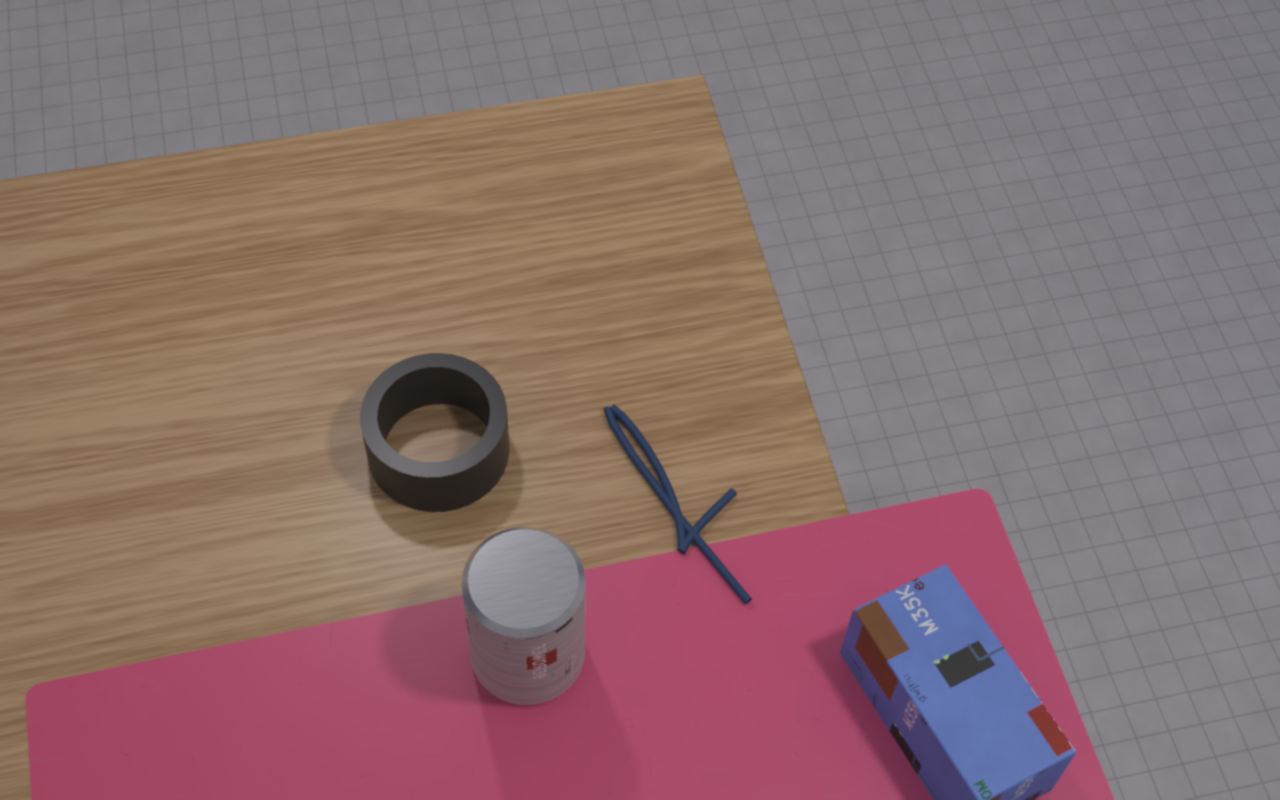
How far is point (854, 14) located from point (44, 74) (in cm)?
112.5

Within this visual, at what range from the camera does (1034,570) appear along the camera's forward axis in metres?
1.99

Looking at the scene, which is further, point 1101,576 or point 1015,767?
point 1101,576

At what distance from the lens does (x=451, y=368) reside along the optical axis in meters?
1.19

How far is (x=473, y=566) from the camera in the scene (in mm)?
1036

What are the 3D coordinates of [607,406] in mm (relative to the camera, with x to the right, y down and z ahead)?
(-23, 5, 1230)

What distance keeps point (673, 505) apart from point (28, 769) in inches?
17.54

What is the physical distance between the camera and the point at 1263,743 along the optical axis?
1884mm

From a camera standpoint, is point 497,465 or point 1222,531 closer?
point 497,465

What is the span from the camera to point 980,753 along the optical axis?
102.7 centimetres

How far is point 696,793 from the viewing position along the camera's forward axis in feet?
3.54

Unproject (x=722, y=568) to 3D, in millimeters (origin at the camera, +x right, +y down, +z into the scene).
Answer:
(55, 113, 1156)

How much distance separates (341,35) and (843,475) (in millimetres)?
957

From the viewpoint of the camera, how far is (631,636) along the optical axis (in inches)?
44.65

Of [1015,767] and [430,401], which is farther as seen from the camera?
[430,401]

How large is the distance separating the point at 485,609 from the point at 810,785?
0.24 meters

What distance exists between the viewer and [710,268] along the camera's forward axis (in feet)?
4.26

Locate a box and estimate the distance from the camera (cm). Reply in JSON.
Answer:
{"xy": [953, 694], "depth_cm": 104.7}
